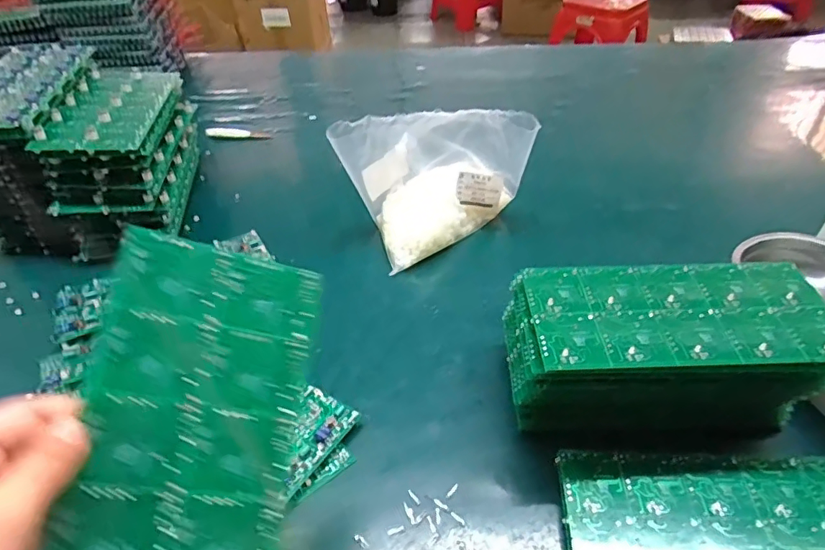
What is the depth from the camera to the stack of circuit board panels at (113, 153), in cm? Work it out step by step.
Edge pixels: (109, 68), (109, 260)
True size parallel to the image plane ≈ 24.3 cm
Size in the image = 260 - 68 = 192 px
Focal length ≈ 530 px
Depth = focal length × true size / size in the image = 530 × 24.3 / 192 = 67.1 cm
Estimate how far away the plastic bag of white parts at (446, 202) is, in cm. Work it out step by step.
Edge pixels: (326, 132), (538, 132)
True size parallel to the image plane ≈ 24.5 cm
Size in the image = 538 - 326 = 212 px
Depth = focal length × true size / size in the image = 530 × 24.5 / 212 = 61.2 cm
